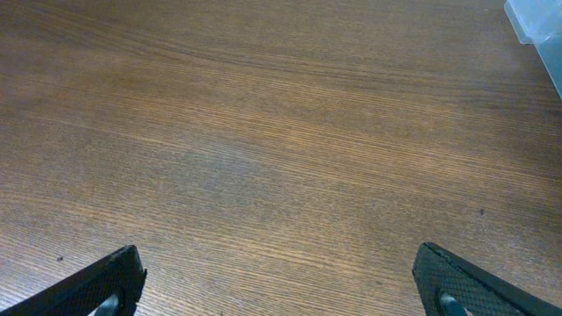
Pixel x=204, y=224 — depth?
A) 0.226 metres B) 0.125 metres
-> A
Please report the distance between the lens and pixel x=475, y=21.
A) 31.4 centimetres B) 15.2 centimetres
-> A
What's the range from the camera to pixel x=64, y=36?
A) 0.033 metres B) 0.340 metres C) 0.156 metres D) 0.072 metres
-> B
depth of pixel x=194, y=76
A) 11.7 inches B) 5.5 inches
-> A
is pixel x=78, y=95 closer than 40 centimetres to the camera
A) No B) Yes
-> B
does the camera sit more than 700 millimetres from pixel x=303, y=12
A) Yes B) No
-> B
